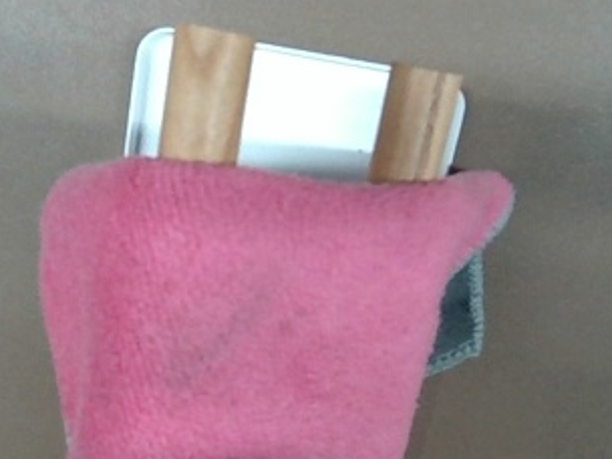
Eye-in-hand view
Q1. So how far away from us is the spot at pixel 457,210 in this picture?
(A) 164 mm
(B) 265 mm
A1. (A)

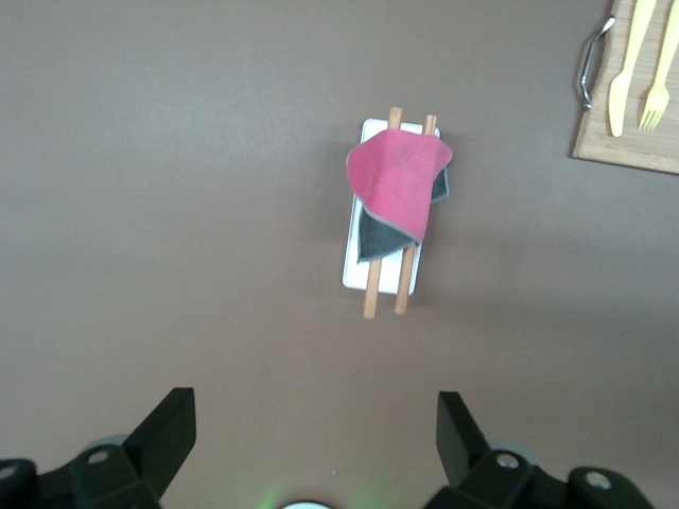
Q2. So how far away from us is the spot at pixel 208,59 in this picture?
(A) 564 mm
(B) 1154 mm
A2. (A)

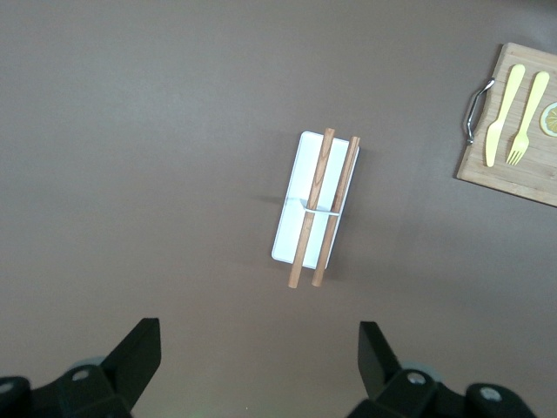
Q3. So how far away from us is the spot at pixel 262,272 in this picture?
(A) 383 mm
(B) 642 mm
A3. (B)

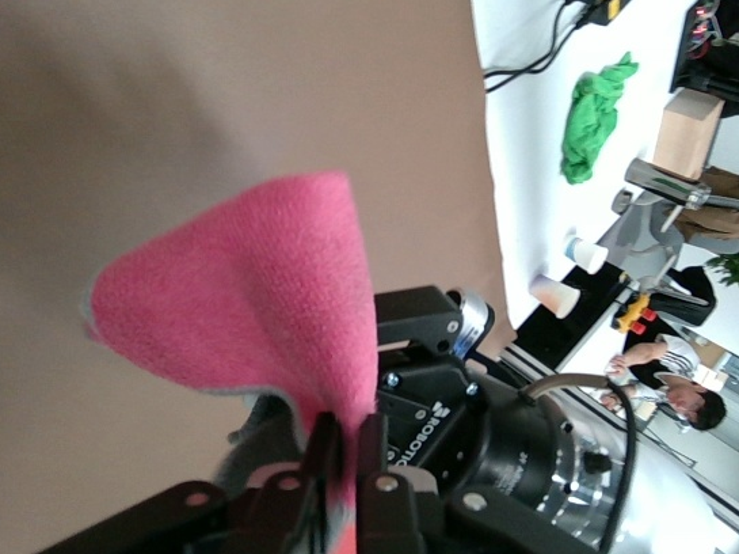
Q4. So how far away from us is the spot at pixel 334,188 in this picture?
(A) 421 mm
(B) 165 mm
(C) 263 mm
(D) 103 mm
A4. (B)

